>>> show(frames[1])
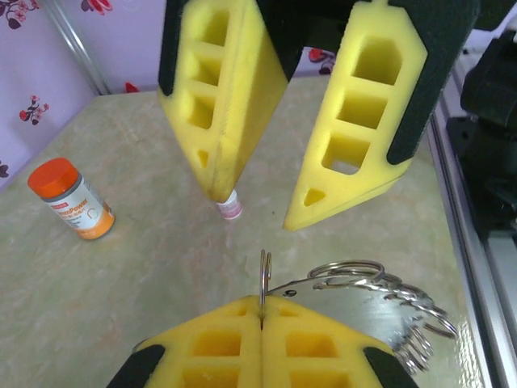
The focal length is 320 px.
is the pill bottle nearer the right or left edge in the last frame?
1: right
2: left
2: left
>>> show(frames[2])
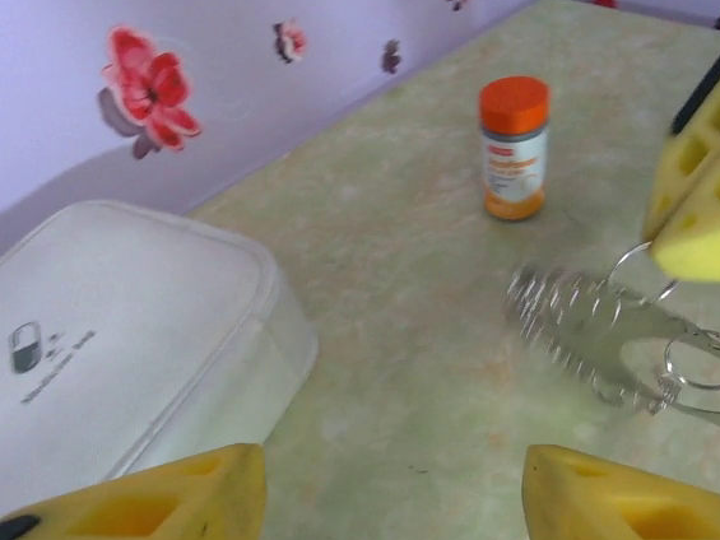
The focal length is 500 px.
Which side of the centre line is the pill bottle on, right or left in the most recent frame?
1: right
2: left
1: right
